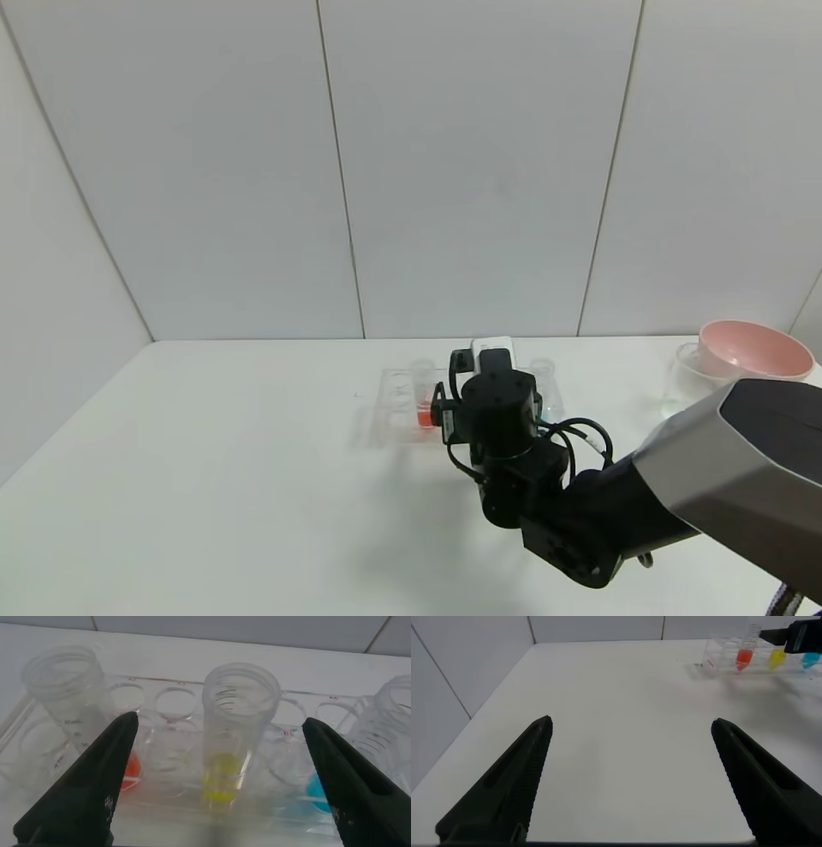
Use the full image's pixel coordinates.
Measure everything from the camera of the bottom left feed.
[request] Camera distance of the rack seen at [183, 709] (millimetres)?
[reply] 245 mm.
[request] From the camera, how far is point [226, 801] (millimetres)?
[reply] 179 mm.
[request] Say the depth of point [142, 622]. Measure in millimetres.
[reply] 320 mm.
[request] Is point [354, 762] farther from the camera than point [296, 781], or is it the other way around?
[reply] Point [296, 781].
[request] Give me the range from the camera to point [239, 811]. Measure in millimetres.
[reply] 178 mm.
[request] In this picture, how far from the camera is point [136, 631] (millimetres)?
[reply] 331 mm.
